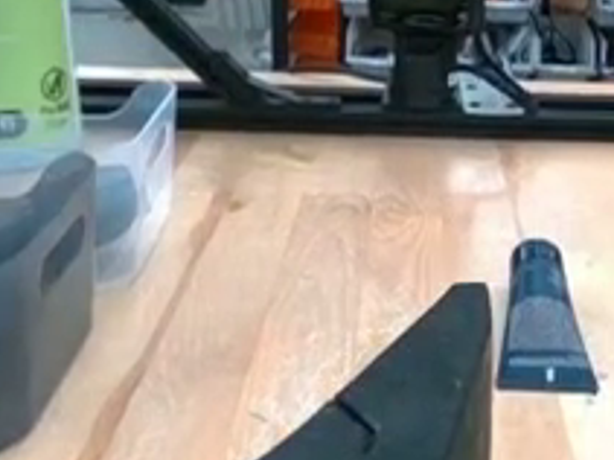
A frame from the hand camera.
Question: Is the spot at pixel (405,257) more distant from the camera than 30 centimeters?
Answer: yes

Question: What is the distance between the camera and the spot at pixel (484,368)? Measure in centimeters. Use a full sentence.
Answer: The spot at pixel (484,368) is at a depth of 8.9 centimeters.

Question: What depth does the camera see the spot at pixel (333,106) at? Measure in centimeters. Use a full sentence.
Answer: The distance between the lens and the spot at pixel (333,106) is 74.5 centimeters.

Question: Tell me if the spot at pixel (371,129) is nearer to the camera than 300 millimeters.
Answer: no

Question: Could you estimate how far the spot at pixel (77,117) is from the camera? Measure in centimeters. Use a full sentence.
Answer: The distance between the lens and the spot at pixel (77,117) is 69.9 centimeters.

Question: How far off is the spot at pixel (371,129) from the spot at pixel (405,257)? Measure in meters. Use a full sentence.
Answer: distance from the spot at pixel (405,257) to the spot at pixel (371,129) is roughly 0.216 meters

